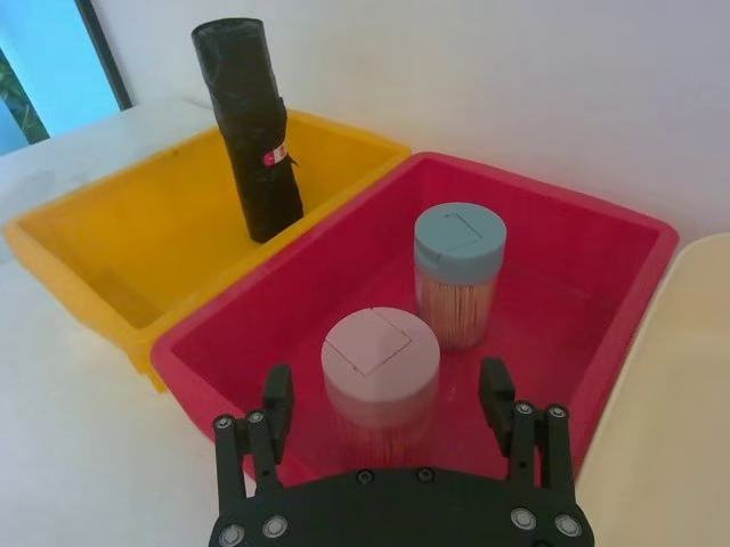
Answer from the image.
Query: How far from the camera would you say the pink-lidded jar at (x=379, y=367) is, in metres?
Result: 0.182 m
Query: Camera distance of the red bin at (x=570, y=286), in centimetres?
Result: 31.3 cm
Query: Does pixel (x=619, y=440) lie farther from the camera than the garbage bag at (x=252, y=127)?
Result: no
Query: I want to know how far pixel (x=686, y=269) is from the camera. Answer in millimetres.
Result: 239 mm
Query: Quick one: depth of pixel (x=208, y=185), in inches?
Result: 15.9 in
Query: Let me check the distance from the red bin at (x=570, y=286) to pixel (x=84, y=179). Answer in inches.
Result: 19.2 in
